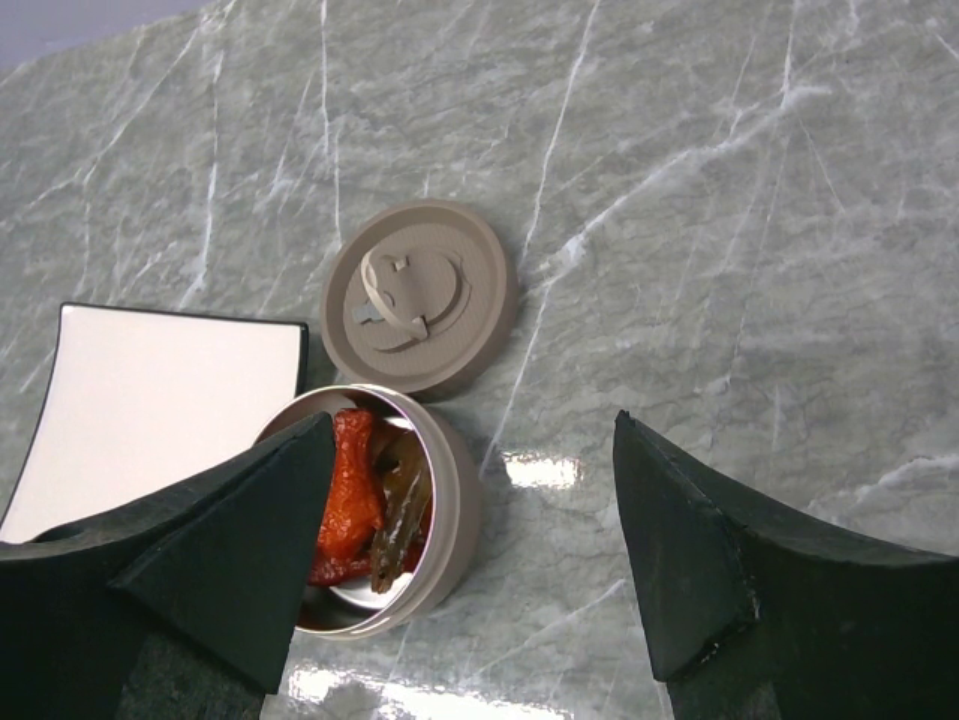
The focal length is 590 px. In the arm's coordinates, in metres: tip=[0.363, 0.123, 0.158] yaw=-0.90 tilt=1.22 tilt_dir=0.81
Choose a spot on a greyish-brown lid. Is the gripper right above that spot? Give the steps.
Greyish-brown lid: pixel (421, 293)
Spot straight below the gripper: (592, 486)
Error right in the image ≈ -0.085 m
Error up in the image ≈ 0.104 m
Image right, in the arm's axes = (cos(yaw), sin(yaw)) = (cos(-0.90), sin(-0.90)) = (0.622, -0.783)
Image up, in the arm's axes = (-sin(yaw), cos(yaw)) = (0.783, 0.622)
Move = error right * image right + error up * image up = -0.085 * (0.622, -0.783) + 0.104 * (0.783, 0.622) = (0.029, 0.131) m
Goal = tip + move = (0.363, 0.123) + (0.029, 0.131) = (0.392, 0.254) m
Length of the move = sqrt(0.029^2 + 0.131^2) = 0.134 m
Lined up (within 0.02 m)? 0.134 >= 0.02, so no
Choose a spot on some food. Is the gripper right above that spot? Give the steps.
Food: pixel (375, 528)
Spot straight below the gripper: (592, 486)
Error right in the image ≈ -0.090 m
Error up in the image ≈ -0.020 m
Image right, in the arm's axes = (cos(yaw), sin(yaw)) = (cos(-0.90), sin(-0.90)) = (0.622, -0.783)
Image up, in the arm's axes = (-sin(yaw), cos(yaw)) = (0.783, 0.622)
Move = error right * image right + error up * image up = -0.090 * (0.622, -0.783) + (-0.020) * (0.783, 0.622) = (-0.072, 0.058) m
Goal = tip + move = (0.363, 0.123) + (-0.072, 0.058) = (0.291, 0.181) m
Length of the move = sqrt((-0.072)^2 + 0.058^2) = 0.092 m
Lined up (within 0.02 m)? 0.092 >= 0.02, so no
